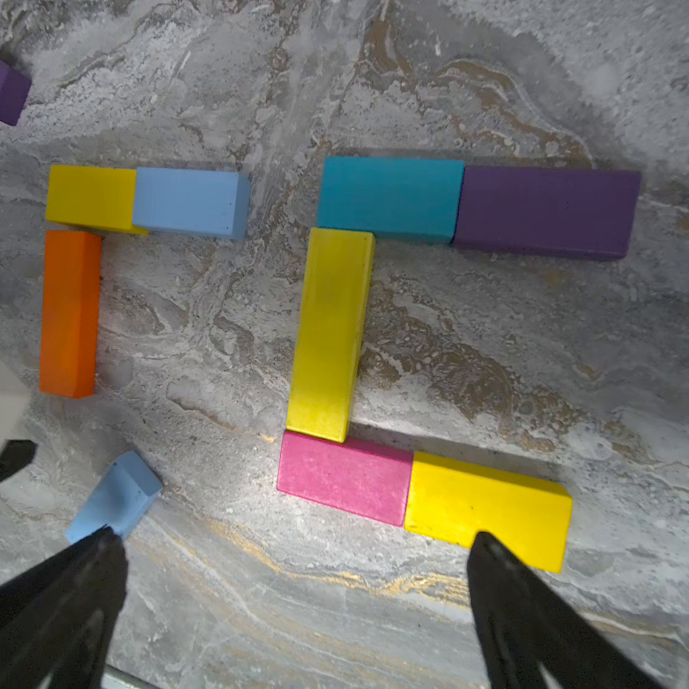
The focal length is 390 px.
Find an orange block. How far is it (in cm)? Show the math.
Position in the image: (71, 259)
Edges: (42, 312), (97, 315)
Span in pixels = sqrt((97 - 42)^2 + (315 - 312)^2) = 55 px
True span ≈ 3.2 cm
Depth = focal length * true span / span in pixels = 390 * 3.2 / 55 = 22.7 cm
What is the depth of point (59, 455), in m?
0.244
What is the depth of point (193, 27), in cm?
21.1
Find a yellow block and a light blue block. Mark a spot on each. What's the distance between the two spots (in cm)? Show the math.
Yellow block: pixel (339, 252), depth ≈ 17.5 cm
Light blue block: pixel (120, 498), depth ≈ 21.3 cm
Gap in the image plane ≈ 16.6 cm
Depth gap = 21.3 - 17.5 = 3.8 cm
Distance = sqrt(gap in the image plane^2 + depth gap^2) = sqrt(16.6^2 + 3.8^2) = 17.0 cm
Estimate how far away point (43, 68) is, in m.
0.241
